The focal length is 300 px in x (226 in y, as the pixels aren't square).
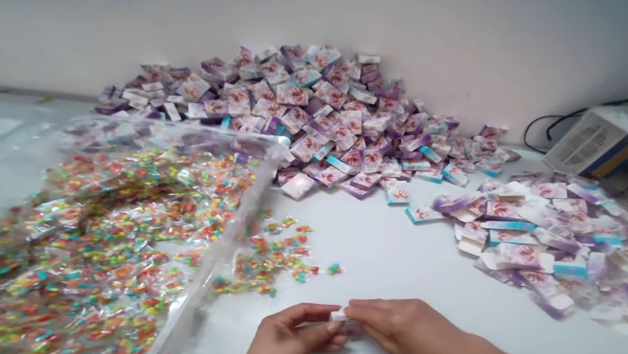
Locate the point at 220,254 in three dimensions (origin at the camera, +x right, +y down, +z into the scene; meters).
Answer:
(-0.135, 0.150, 0.439)

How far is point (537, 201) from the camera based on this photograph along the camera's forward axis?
0.482m

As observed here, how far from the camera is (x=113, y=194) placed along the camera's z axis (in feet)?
1.619

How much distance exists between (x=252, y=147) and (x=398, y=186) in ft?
0.954

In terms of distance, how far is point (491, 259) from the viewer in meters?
0.422

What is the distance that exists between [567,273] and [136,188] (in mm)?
662

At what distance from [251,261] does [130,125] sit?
0.445 meters

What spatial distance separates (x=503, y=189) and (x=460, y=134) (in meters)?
0.303

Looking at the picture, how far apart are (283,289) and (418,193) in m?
0.348

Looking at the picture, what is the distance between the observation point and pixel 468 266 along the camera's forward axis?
42.6cm

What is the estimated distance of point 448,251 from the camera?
0.457 m

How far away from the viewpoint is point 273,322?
0.291 meters

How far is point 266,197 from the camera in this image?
558mm

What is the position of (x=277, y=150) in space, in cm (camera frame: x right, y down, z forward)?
(-6.2, -5.7, 57.5)

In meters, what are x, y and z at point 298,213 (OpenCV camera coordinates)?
(-0.025, 0.088, 0.535)

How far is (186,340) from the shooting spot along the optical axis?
1.111 ft

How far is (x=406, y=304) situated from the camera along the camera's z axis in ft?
0.875
